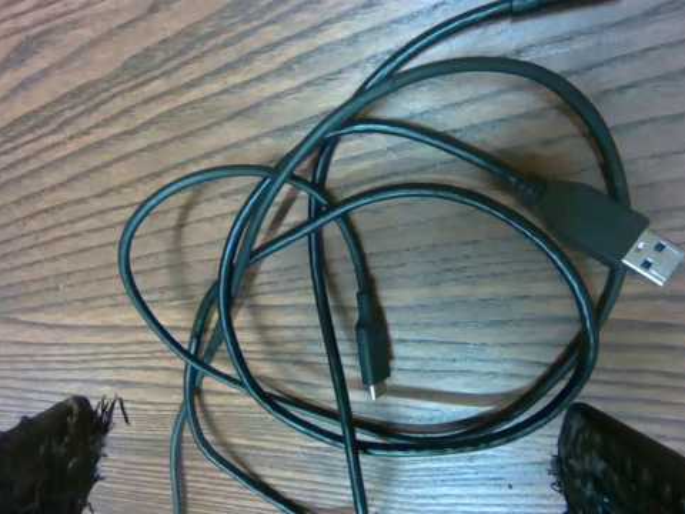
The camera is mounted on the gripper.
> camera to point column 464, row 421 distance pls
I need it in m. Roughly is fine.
approx. 0.18 metres
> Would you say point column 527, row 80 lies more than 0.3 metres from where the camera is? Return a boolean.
false
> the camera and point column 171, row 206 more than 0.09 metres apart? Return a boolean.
true
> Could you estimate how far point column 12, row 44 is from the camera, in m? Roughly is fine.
approx. 0.19 metres
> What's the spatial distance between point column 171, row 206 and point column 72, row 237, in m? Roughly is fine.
approx. 0.06 metres
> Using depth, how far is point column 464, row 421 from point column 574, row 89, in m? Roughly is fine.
approx. 0.12 metres
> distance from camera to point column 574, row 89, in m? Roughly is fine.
approx. 0.13 metres
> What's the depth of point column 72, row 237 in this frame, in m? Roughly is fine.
approx. 0.21 metres
